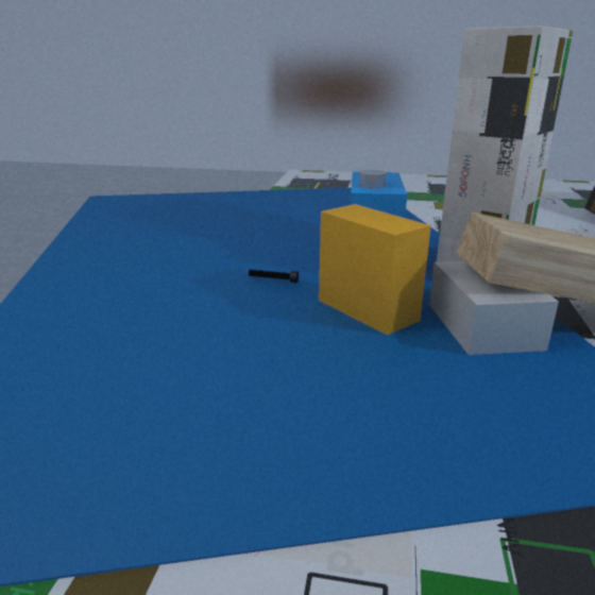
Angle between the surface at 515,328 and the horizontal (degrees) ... 90 deg
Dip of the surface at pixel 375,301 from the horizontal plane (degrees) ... 90 deg
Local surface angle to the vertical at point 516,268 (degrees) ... 0 deg
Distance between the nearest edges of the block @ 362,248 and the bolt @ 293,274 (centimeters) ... 3.2 cm
